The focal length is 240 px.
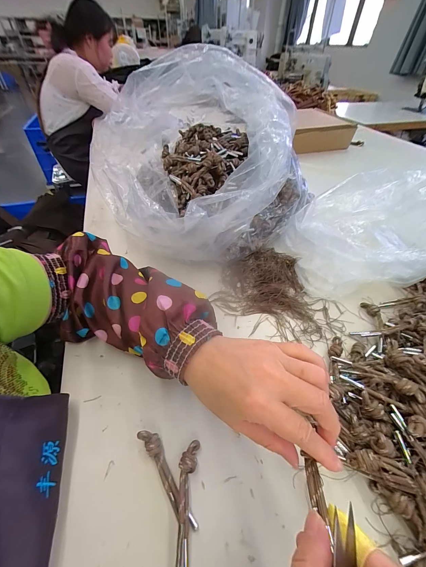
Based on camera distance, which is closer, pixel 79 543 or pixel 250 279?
pixel 79 543

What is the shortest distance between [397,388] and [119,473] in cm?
29.1

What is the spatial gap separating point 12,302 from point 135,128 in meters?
0.356

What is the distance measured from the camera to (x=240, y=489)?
22.5 centimetres

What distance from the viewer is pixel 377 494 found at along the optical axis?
0.745 ft

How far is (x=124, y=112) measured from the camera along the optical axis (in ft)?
1.332

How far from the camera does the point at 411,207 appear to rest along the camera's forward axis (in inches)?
17.75

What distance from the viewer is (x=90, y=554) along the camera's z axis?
0.621 feet

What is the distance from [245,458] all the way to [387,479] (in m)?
0.124

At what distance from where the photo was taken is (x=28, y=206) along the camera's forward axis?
48.16 inches

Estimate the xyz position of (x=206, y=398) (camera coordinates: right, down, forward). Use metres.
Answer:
(-0.006, 0.097, 0.202)

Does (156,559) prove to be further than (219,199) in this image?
No

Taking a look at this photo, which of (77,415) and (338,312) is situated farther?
(338,312)

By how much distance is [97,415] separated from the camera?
0.259 m

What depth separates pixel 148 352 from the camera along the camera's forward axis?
0.230 m

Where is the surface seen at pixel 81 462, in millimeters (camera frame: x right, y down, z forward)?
(-128, 173, 229)

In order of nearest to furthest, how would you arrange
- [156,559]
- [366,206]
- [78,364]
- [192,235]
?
[156,559], [78,364], [192,235], [366,206]

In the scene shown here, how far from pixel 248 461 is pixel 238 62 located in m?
0.520

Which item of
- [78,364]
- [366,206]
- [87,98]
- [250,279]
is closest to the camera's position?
[78,364]

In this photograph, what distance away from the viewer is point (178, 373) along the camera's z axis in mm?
217

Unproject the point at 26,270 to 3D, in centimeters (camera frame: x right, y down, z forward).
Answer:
(-19.5, -1.4, 24.6)

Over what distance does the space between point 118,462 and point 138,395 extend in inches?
2.48

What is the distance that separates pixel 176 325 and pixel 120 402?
124 millimetres
